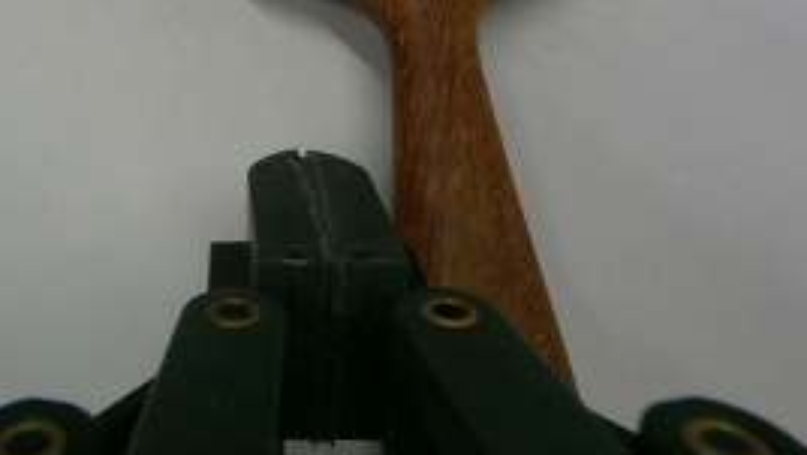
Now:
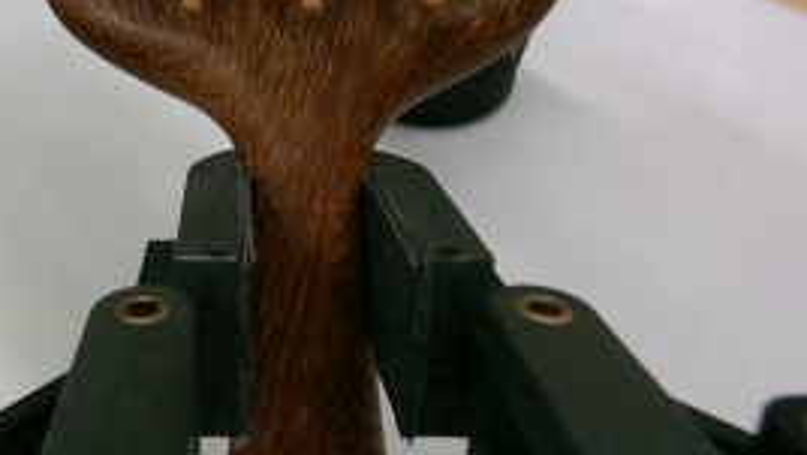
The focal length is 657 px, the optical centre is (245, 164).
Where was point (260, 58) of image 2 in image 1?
moved
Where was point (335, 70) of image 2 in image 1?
moved
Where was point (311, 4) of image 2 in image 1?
moved
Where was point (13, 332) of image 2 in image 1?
out of view
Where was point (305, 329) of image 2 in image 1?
moved
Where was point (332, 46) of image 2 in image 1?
moved
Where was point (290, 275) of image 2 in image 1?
moved
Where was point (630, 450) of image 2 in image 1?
on the gripper
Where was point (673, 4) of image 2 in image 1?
out of view
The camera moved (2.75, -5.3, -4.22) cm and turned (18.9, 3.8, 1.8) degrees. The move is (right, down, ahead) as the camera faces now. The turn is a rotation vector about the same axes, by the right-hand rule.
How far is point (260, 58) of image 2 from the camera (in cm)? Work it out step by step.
Match in image 1: it moved, so can't triangulate
Depth: about 8.2 cm
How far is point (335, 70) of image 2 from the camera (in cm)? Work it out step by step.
Match in image 1: it moved, so can't triangulate
Depth: about 8.2 cm
